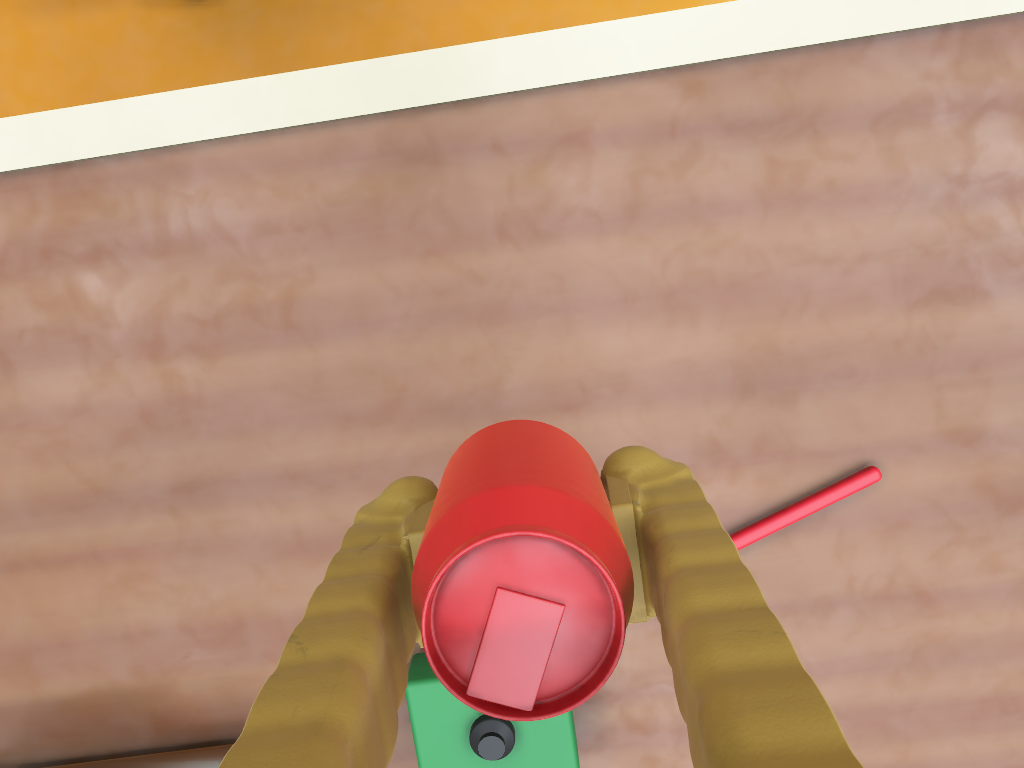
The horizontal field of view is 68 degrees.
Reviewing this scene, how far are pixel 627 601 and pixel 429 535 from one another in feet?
0.141

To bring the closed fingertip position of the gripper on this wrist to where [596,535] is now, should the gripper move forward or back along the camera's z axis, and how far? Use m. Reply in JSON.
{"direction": "back", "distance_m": 0.077}

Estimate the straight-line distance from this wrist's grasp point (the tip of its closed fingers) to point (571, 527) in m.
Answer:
0.082

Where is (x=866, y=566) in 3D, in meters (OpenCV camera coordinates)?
(0.228, 0.117, 0.488)

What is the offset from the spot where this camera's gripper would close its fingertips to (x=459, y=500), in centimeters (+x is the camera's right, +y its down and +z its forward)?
(-1.6, -2.0, -6.9)

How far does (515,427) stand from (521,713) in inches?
3.11

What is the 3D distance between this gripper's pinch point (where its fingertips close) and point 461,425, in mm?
252

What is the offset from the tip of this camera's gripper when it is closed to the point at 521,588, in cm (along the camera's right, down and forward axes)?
(-0.3, -0.5, -8.1)

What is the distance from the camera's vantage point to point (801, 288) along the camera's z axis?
1.514 ft

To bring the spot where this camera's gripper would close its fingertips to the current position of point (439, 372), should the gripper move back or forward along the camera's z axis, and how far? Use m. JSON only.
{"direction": "forward", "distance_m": 0.244}

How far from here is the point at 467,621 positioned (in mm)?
150

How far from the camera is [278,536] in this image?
1.614 ft

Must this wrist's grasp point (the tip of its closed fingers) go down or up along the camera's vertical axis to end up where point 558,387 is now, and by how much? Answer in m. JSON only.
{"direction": "up", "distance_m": 0.043}

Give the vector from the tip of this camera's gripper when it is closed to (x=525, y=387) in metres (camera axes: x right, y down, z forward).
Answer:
(0.003, -0.043, 0.245)

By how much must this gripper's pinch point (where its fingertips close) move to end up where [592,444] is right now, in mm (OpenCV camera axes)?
(46, -7, 249)

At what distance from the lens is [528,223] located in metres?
0.459

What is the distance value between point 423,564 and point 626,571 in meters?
0.042

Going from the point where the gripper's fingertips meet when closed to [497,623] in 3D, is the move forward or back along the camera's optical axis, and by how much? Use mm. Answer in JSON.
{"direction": "back", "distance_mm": 81}

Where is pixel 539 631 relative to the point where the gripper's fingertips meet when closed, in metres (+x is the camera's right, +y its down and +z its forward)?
(0.000, 0.004, -0.081)

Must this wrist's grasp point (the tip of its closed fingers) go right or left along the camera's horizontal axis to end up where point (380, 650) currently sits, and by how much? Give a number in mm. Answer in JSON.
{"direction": "left", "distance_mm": 31}
